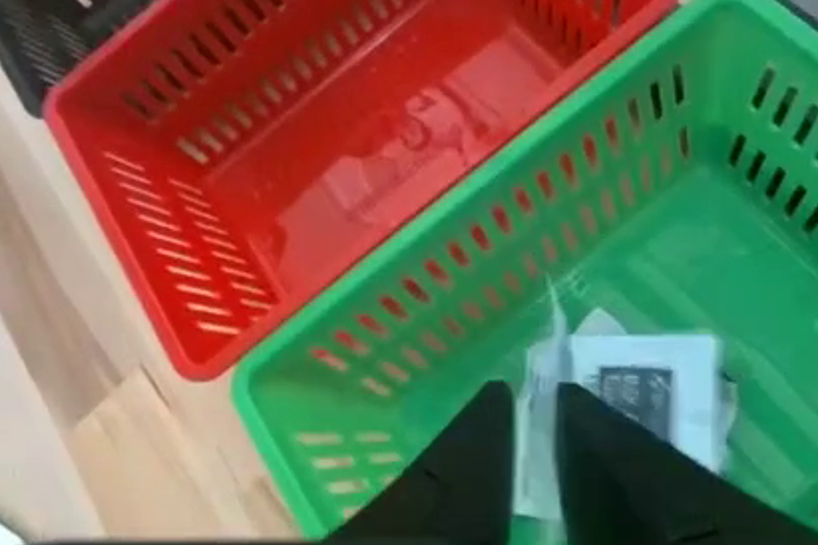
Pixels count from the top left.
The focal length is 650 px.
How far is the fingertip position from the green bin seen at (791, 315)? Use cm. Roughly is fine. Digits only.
10
